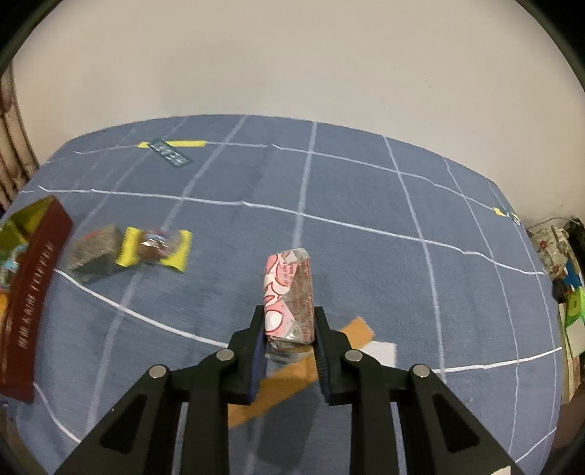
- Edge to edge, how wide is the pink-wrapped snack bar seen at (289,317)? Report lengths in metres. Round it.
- 0.02 m
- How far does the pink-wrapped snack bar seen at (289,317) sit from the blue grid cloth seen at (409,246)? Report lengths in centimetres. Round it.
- 15 cm
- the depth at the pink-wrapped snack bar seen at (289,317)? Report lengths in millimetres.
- 99 mm
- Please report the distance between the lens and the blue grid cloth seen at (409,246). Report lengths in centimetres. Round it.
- 19 cm
